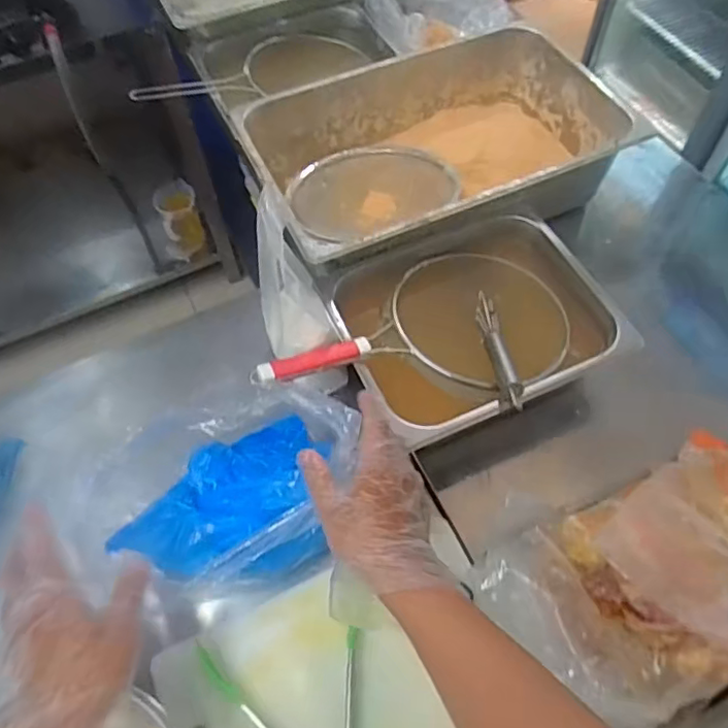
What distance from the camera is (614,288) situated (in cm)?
172.3

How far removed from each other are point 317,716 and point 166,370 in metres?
0.445

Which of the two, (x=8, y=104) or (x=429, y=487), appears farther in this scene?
(x=8, y=104)

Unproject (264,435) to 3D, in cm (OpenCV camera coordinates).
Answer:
(-12.0, 8.6, 72.9)

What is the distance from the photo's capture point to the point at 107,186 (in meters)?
2.165

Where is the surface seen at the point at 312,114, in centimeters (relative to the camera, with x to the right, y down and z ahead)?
(-7.9, -38.7, 94.3)

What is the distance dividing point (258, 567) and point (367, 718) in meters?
0.182

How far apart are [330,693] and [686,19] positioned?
180.8 centimetres

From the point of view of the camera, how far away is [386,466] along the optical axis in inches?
21.15

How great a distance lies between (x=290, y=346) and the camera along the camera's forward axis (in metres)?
0.697

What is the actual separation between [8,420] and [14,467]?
0.260ft

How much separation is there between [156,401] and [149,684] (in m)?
0.324

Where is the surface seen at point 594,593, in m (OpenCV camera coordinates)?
(0.211, 0.211, 0.556)

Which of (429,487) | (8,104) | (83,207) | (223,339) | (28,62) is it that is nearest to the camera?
(429,487)

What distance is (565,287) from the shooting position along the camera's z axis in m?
0.774

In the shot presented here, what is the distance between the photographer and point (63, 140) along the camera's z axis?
6.794ft

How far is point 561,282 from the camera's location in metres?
0.777

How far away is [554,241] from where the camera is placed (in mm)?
793

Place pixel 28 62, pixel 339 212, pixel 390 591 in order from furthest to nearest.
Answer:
1. pixel 28 62
2. pixel 339 212
3. pixel 390 591

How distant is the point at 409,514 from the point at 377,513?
1.30 inches

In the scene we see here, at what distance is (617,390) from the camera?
5.621 feet

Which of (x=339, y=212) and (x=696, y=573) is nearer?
(x=696, y=573)

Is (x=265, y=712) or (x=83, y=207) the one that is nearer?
(x=265, y=712)
